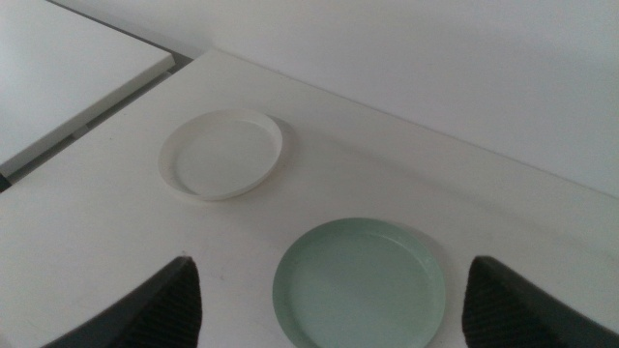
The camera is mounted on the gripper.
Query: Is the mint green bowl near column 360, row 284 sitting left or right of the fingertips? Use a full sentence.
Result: Relative to the end effector, the mint green bowl falls on the right.
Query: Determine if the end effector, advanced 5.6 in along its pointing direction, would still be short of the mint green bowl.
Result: Yes.
